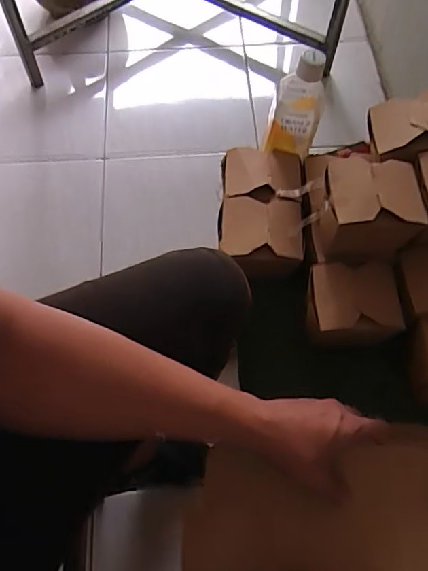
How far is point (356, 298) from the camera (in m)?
0.566
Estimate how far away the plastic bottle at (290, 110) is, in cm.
63.8
